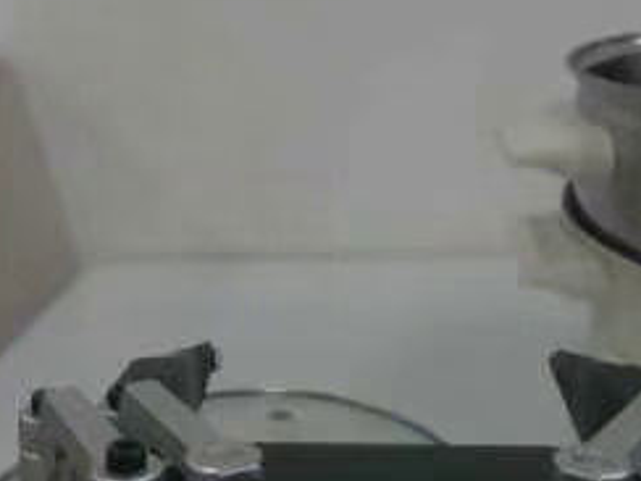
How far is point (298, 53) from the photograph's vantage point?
737 millimetres

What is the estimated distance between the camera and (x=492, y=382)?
0.570 meters

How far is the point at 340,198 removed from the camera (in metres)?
0.777

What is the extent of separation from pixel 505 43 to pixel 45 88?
0.418 meters

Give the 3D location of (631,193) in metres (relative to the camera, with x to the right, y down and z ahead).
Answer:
(0.133, -0.020, 0.363)

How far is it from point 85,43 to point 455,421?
47.3 centimetres

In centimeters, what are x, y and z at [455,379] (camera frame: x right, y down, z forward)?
(8.9, 9.0, 57.8)

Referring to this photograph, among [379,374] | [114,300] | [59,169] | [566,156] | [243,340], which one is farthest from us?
[59,169]

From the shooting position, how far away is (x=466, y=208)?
2.480 feet

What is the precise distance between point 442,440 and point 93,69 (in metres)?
0.466

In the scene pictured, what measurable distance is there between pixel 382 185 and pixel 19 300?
391mm

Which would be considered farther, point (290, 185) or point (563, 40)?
point (290, 185)

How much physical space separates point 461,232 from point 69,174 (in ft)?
1.210

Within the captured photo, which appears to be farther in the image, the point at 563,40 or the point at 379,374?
the point at 563,40

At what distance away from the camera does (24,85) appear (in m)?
0.798

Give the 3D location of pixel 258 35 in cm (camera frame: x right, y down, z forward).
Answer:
(-5.3, -17.7, 73.8)

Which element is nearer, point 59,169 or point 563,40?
point 563,40

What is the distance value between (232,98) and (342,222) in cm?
14.8

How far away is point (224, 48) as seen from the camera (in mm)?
748

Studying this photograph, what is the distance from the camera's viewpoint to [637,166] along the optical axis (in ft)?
1.166

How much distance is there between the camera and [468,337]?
621mm

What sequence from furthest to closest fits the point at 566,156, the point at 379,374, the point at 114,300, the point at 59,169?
the point at 59,169, the point at 114,300, the point at 379,374, the point at 566,156

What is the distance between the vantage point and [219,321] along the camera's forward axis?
2.260 feet
